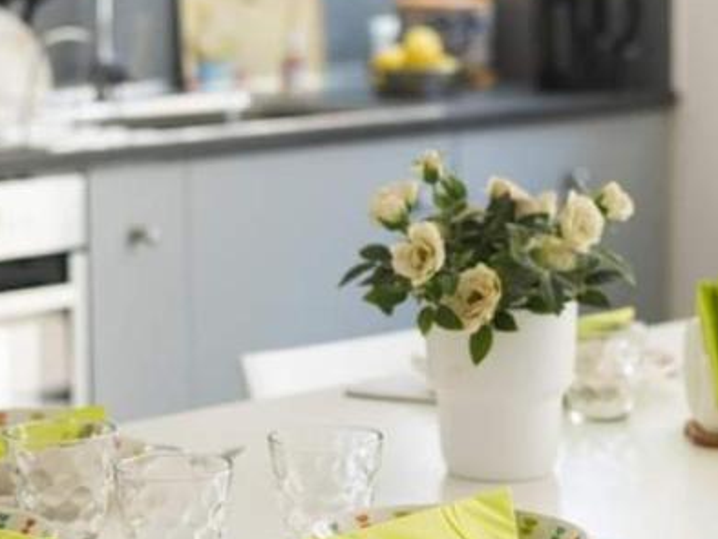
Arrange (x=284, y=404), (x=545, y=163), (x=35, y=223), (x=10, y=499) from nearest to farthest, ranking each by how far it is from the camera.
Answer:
1. (x=10, y=499)
2. (x=284, y=404)
3. (x=35, y=223)
4. (x=545, y=163)

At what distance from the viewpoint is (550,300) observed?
7.58ft

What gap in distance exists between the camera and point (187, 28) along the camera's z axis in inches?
196

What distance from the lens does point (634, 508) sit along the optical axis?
90.4 inches

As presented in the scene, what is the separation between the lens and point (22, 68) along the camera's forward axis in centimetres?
450

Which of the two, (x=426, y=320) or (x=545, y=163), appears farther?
(x=545, y=163)

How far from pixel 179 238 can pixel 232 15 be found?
42.1 inches

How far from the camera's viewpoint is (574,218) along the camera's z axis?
229cm

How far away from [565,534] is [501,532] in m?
0.06

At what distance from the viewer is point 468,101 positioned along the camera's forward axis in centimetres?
481

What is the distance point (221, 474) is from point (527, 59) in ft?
11.2

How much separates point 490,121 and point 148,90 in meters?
0.73

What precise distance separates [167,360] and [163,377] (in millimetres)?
28

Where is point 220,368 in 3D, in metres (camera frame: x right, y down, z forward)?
(-0.23, 0.16, 4.19)

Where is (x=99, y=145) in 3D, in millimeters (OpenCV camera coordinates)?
(-408, -195, 3960)

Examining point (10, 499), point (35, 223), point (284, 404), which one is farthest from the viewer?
point (35, 223)

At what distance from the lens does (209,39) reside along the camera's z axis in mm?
5020

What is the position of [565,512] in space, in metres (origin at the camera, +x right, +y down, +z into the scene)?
(0.19, 0.22, 2.27)

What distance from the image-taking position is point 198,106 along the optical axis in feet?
16.0

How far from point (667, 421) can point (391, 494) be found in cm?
44

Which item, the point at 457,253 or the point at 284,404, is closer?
the point at 457,253

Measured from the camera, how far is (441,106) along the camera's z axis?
461 cm

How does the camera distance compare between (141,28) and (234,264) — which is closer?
(234,264)
